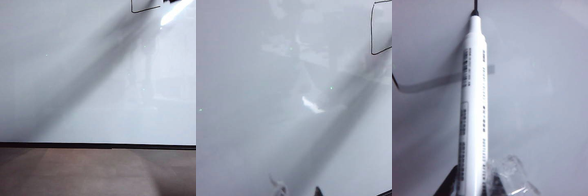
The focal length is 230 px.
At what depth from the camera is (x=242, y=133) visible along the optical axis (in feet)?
1.532

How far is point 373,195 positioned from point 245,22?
1.924ft

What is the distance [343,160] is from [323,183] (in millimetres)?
78

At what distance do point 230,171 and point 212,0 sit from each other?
0.315 meters

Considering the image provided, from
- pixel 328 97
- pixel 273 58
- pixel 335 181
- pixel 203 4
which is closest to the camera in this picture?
pixel 203 4

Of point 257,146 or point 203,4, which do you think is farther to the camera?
point 257,146

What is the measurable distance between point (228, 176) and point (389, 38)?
46.5 cm

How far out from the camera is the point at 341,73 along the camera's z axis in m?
0.509

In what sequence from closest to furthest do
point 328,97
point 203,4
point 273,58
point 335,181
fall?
1. point 203,4
2. point 273,58
3. point 328,97
4. point 335,181

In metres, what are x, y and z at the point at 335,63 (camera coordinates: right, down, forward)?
(0.089, -0.074, 0.497)

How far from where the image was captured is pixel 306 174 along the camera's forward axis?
555 mm

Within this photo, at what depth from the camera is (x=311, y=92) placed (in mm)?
496

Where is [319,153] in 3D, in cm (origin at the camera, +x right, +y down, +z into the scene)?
(6.2, 13.3, 55.2)

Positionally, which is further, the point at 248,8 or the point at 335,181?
the point at 335,181

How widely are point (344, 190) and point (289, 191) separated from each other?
163 mm

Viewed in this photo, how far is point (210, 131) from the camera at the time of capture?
44.3 cm

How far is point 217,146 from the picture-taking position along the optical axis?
0.457 meters

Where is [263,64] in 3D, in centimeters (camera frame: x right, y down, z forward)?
(-5.6, -6.1, 44.0)

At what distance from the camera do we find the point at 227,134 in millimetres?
457

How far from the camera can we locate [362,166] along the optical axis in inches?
24.28

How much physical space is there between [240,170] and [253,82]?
18.6cm

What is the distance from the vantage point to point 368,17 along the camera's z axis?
19.39 inches

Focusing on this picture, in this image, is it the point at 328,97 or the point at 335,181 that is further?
the point at 335,181
